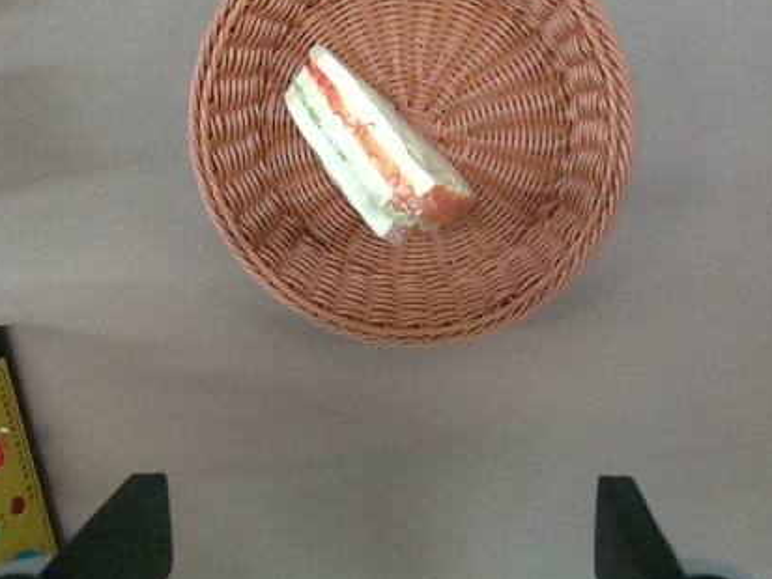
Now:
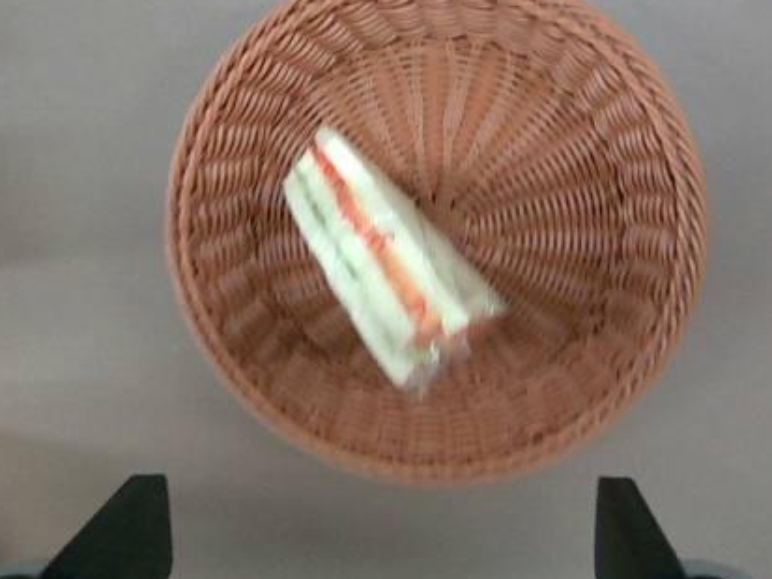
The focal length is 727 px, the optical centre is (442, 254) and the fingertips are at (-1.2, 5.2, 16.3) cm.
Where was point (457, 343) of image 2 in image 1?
[427, 203]
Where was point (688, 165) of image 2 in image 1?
[615, 62]
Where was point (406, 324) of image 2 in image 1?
[385, 188]
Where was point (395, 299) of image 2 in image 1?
[376, 171]
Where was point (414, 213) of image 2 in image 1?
[393, 115]
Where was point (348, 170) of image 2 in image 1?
[337, 76]
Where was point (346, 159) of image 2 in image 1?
[335, 68]
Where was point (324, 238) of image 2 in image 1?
[319, 132]
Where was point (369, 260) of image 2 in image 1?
[355, 144]
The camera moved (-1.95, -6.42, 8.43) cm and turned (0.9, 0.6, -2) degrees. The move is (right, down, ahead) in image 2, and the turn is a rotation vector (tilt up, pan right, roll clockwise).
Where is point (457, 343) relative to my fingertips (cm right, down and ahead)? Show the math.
Same point in image 1: (427, 203)
Lens distortion: small
Corrected for the turn = (427, 203) rotated by (-0.9, -0.6, 2) degrees = (421, 214)
Disparity in y = 214 − 343 = -129 px
Pixels from centre = 214 − 254 = -40 px
Depth = (focal length × move down − pixels from centre × move ahead) ÷ disparity = (727 × (-6.42) − (-40) × 8.43) ÷ (-129) = (-4667.34 − (-337.2)) ÷ (-129) = -4330.14 ÷ (-129) = 33.6 cm
Right of the camera = (x − centre x) × depth ÷ focal length = (457 − 442) × 33.6 ÷ 727 = 0.7 cm
Down from the camera = (y − centre y) × depth ÷ focal length = (343 − 254) × 33.6 ÷ 727 = 4.1 cm
From the fingertips = (right, down, depth) − fingertips = (0.7, 4.1, 33.6) − (-1.2, 5.2, 16.3) = (1.9, -1.1, 17.3) cm
If I closed now, would that point be between the fingertips? no
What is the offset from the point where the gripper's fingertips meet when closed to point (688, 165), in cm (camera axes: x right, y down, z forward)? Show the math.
Same point in image 1: (615, 62)
Lens distortion: small
Corrected for the turn = (615, 62) rotated by (-0.9, -0.6, 2) degrees = (613, 81)
Disparity in y = 81 − 165 = -84 px
Pixels from centre = 81 − 254 = -173 px
Depth = (focal length × move down − pixels from centre × move ahead) ÷ disparity = (727 × (-6.42) − (-173) × 8.43) ÷ (-84) = (-4667.34 − (-1458.39)) ÷ (-84) = -3208.95 ÷ (-84) = 38.2 cm
Right of the camera = (x − centre x) × depth ÷ focal length = (688 − 442) × 38.2 ÷ 727 = 12.9 cm
Down from the camera = (y − centre y) × depth ÷ focal length = (165 − 254) × 38.2 ÷ 727 = -4.7 cm
From the fingertips = (right, down, depth) − fingertips = (12.9, -4.7, 38.2) − (-1.2, 5.2, 16.3) = (14.1, -9.9, 21.9) cm
If I closed now, would that point be between the fingertips? no
